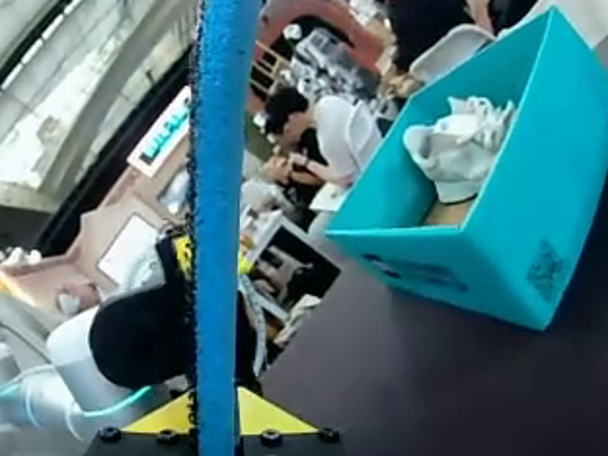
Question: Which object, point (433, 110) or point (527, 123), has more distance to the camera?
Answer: point (433, 110)

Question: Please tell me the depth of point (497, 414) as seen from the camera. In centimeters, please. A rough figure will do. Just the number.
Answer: 31

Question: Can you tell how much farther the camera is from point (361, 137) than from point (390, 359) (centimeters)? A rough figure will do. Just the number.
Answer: 169

